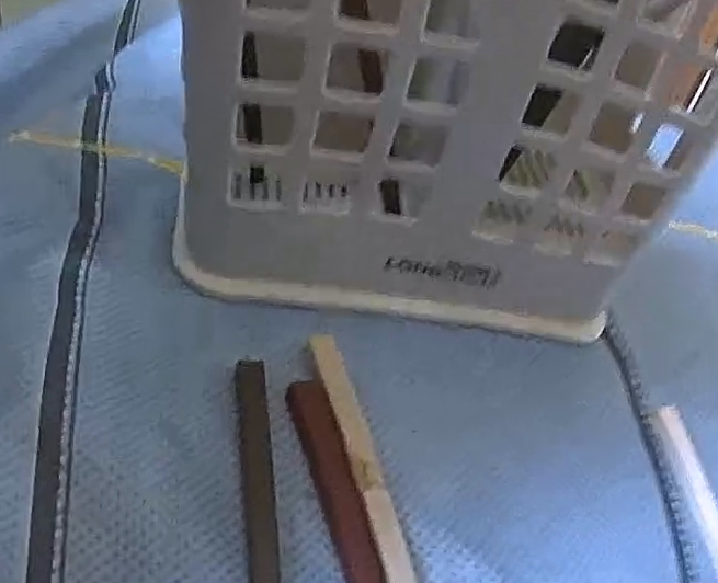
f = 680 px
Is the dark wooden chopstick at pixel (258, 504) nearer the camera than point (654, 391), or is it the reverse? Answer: The dark wooden chopstick at pixel (258, 504) is nearer the lens.
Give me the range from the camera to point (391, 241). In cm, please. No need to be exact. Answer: Looks like 19 cm.
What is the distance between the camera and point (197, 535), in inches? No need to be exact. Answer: Somewhere near 6 in.
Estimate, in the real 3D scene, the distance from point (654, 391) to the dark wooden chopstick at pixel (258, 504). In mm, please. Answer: 147 mm or so.
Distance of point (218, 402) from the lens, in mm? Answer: The depth is 172 mm.
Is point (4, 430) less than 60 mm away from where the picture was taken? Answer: no
